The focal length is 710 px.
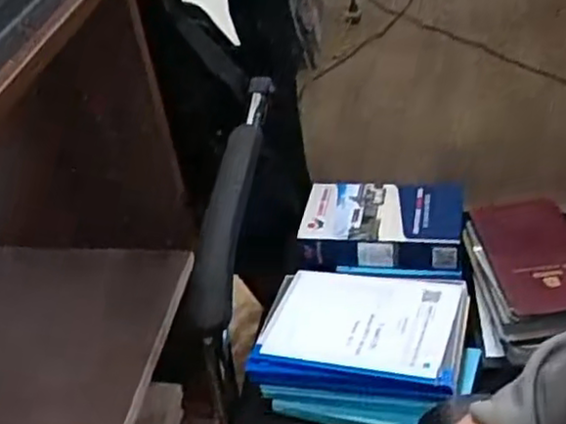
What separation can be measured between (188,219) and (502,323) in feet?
1.332

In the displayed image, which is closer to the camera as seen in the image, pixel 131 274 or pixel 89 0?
pixel 89 0

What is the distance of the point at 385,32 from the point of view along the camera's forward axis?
2.642m

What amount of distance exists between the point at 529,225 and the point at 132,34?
0.496 metres

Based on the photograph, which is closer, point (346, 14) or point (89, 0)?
point (89, 0)

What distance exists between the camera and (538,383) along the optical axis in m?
0.383

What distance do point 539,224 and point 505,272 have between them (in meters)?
0.100

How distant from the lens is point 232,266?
936 millimetres

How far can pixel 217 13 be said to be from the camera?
4.155 ft

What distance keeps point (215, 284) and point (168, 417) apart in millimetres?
182

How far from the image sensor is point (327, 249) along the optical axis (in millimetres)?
912

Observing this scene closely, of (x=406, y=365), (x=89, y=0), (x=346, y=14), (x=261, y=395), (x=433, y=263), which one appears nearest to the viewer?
(x=89, y=0)

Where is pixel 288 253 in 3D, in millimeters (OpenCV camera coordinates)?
(8, 53, 914)

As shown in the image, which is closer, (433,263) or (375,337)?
(375,337)

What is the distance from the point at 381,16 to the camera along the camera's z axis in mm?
2598

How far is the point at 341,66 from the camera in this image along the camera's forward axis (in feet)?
8.133

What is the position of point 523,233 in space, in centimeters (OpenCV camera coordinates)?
(27.8, 2.4, 82.1)

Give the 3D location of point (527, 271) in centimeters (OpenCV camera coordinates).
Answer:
(26.7, 6.5, 77.3)

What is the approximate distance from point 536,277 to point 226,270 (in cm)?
38.9

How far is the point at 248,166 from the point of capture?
936 mm

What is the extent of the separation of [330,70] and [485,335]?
1.794m

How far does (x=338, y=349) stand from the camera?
2.433 feet

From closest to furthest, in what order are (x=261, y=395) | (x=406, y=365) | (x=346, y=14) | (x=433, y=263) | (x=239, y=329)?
(x=406, y=365)
(x=261, y=395)
(x=433, y=263)
(x=239, y=329)
(x=346, y=14)
